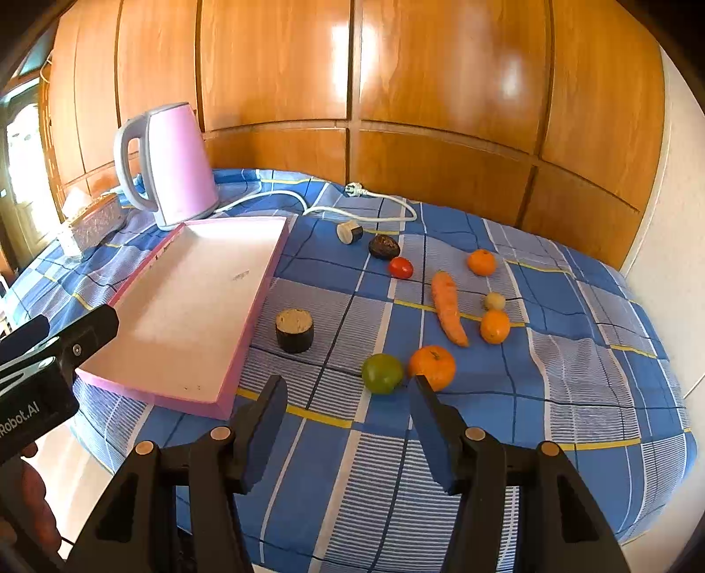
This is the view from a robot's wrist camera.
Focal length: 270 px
If a printer prints this photo starting from its bottom edge, which of the green fruit @ x=382, y=373 or the dark avocado gets printed first?

The green fruit.

If a crop box centered on the dark avocado were slid until it was centered on the small pale fruit @ x=495, y=301, would it slide left or right?

Right.

For a person standing opposite the camera and facing it, which side of the dark round stub is the carrot on from their point of view, right or left?

Left.

Does the green fruit @ x=382, y=373 miss out on being the less distant of it and the dark avocado from the lens?

No.

With the camera turned upside down around its lens axis, which side of the green fruit @ x=382, y=373 would the small pale fruit @ x=495, y=301 be on, right or left?

Left.

Is the dark round stub's pixel column index in the image lower than the tomato @ x=401, y=268's?

Yes.

